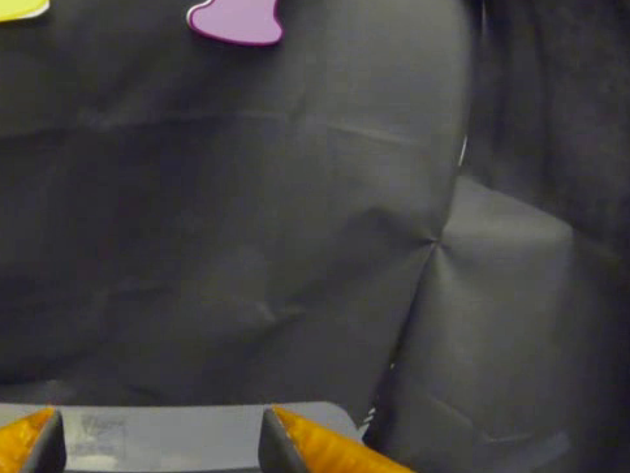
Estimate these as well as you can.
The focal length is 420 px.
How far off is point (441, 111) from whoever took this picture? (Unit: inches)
around 22.7 inches
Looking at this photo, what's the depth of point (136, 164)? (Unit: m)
around 0.519 meters
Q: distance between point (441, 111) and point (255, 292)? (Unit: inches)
around 17.9 inches
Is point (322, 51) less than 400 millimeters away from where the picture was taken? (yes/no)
no
